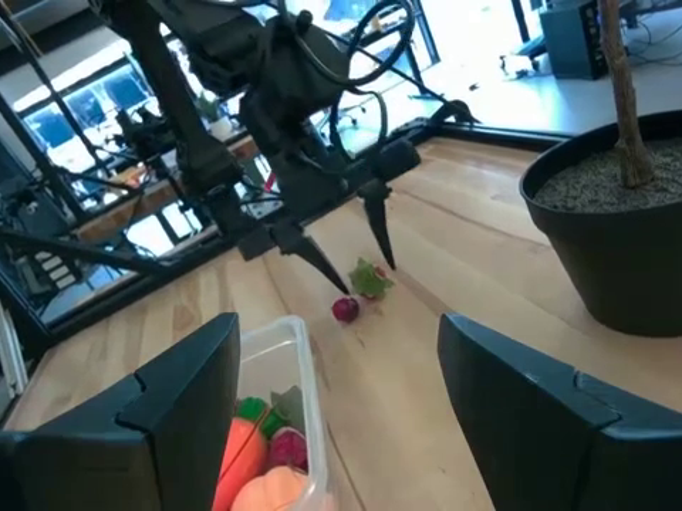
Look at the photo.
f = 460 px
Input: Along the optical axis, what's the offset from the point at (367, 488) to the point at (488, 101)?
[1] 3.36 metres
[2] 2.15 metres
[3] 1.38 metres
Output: [1]
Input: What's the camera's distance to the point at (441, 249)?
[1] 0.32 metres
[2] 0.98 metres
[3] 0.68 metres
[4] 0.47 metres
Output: [4]
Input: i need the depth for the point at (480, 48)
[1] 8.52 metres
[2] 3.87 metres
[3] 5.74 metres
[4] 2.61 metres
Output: [2]
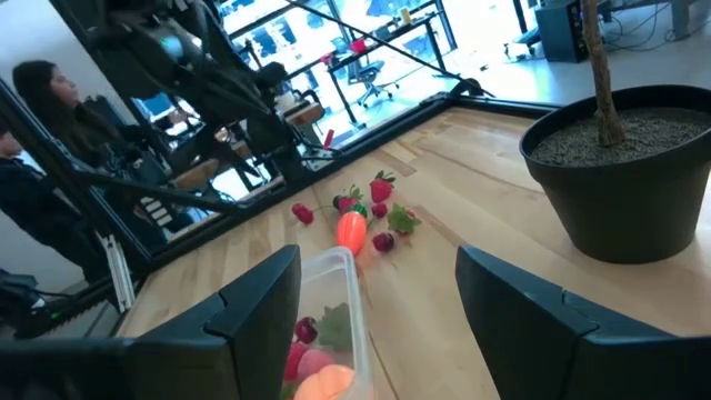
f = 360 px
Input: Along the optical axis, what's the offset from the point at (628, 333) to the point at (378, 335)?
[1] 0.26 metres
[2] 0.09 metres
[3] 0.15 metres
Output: [1]
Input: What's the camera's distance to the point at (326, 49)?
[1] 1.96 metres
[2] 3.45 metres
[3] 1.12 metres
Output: [2]
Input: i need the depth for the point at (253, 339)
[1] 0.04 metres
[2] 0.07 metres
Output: [2]
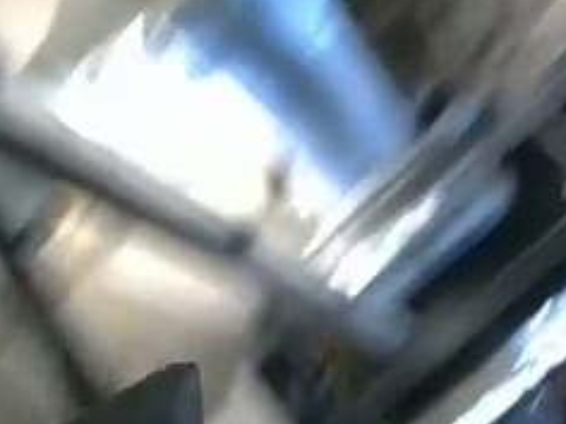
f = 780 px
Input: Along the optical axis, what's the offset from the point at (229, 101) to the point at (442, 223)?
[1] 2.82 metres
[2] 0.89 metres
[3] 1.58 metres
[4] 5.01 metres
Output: [2]
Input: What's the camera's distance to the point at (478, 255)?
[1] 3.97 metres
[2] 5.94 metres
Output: [1]
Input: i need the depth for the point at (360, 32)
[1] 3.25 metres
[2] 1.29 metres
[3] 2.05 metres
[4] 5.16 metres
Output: [1]
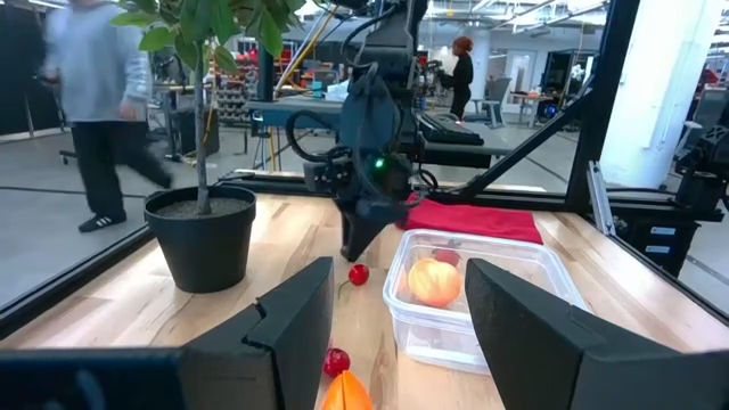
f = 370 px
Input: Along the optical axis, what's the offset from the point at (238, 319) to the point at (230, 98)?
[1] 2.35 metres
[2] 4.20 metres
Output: [2]
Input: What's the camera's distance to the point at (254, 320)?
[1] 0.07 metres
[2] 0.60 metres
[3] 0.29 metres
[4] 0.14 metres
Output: [1]
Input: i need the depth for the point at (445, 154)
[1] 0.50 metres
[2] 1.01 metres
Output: [2]
